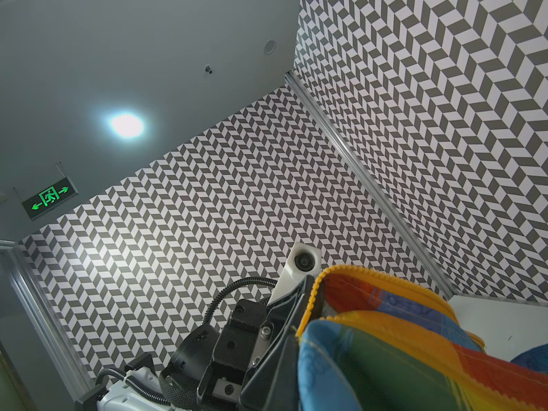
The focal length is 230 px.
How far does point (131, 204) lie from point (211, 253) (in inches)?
12.76

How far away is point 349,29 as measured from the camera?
57.4 centimetres

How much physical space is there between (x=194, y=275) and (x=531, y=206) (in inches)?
35.37

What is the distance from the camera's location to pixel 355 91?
67.5 centimetres

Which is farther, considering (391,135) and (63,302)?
(63,302)

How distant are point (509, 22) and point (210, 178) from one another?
2.644ft

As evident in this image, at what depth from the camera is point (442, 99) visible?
1.513 ft

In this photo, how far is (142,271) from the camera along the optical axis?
0.791 meters

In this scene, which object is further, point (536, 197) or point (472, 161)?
point (472, 161)

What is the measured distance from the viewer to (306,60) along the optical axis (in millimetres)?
803

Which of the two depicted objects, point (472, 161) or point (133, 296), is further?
point (133, 296)

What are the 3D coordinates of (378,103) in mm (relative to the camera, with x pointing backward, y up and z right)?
(-623, 267, 295)

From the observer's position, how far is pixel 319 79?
0.797 meters

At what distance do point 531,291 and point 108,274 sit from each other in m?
1.220

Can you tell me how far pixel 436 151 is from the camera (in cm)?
54.2

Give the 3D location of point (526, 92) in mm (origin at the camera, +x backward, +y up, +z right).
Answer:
(-335, 172, 404)

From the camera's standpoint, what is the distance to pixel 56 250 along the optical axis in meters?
0.810

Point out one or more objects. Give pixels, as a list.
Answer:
- zipper strip (373, 275)
